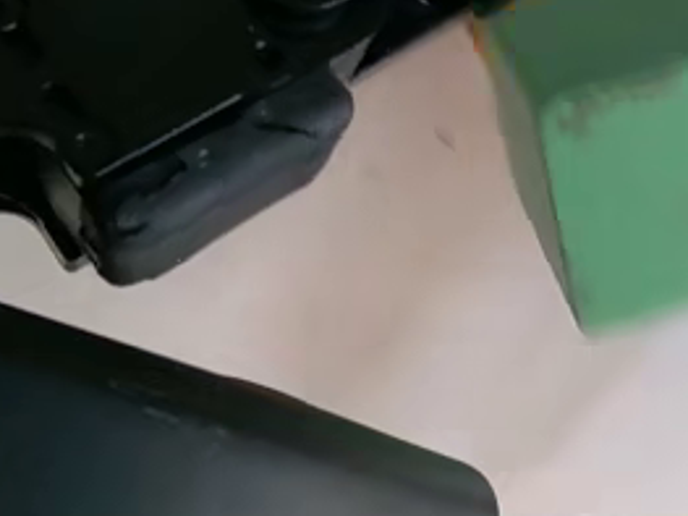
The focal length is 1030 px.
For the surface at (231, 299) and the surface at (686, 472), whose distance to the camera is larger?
The surface at (686, 472).
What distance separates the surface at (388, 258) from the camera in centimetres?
34.8 centimeters.
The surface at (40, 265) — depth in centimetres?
33.7 centimeters.
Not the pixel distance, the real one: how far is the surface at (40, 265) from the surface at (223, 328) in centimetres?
6.4 centimeters.
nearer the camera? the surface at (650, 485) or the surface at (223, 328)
The surface at (223, 328).
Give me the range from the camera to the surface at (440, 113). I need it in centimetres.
31.9 centimeters.
